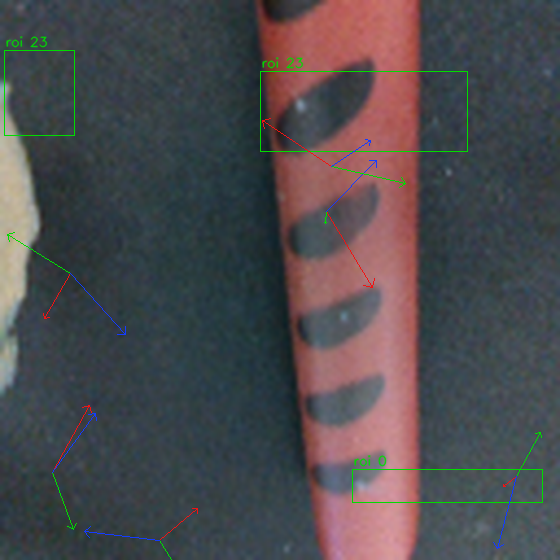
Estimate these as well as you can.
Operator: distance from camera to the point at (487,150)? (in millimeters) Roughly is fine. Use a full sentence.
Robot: Along the camera's viewing axis, the point at (487,150) is 83 millimeters out.
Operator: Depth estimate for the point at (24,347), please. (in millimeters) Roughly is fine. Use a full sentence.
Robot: From the viewpoint of this photo, the point at (24,347) is 100 millimeters away.
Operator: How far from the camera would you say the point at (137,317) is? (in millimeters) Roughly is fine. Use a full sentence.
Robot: Measured from the camera, the point at (137,317) is 98 millimeters away.
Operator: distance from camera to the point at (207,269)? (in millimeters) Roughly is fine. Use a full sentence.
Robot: Seen from the camera, the point at (207,269) lies at a depth of 93 millimeters.
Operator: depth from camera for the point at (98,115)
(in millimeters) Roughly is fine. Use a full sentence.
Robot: The point at (98,115) appears at a camera distance of 83 millimeters.
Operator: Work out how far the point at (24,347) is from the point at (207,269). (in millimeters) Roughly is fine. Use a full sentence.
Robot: From the point at (24,347) to the point at (207,269) it is 37 millimeters.
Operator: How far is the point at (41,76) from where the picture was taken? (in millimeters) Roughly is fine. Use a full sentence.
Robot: Looking through the camera, the point at (41,76) is about 80 millimeters away.
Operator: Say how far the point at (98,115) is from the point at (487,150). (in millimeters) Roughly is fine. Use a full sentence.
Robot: The segment joining the point at (98,115) and the point at (487,150) has a length of 60 millimeters.
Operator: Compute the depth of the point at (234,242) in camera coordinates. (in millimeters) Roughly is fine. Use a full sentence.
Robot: The point at (234,242) appears at a camera distance of 91 millimeters.
